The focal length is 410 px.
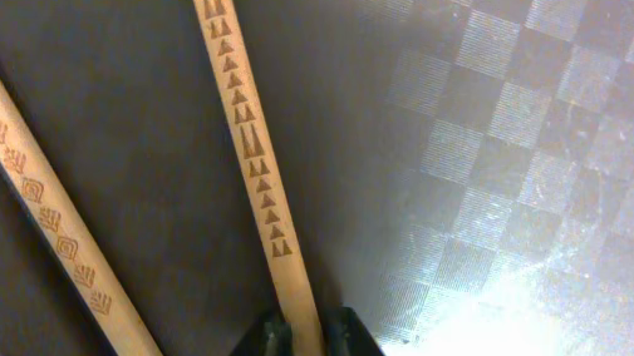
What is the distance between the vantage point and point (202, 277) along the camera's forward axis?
92 millimetres

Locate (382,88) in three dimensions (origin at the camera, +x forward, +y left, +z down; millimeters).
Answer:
(90, -14, -20)

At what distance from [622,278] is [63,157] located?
132 mm

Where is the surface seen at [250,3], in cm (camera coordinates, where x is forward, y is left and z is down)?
(8.7, 1.4, -3.7)

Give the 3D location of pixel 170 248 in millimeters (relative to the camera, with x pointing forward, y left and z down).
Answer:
(90, 33, 16)

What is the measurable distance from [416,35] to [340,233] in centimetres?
4.7

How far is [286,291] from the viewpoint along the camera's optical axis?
0.09 metres

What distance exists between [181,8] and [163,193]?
40 mm

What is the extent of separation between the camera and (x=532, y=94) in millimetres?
93

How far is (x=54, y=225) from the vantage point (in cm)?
8.5

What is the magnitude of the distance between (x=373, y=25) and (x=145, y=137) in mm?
55

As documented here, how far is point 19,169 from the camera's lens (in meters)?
0.08

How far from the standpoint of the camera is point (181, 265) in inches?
3.59

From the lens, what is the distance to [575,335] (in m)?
0.10

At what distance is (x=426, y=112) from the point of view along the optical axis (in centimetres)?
9.2

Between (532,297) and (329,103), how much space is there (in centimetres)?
6.7

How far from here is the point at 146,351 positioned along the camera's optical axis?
8.9 centimetres
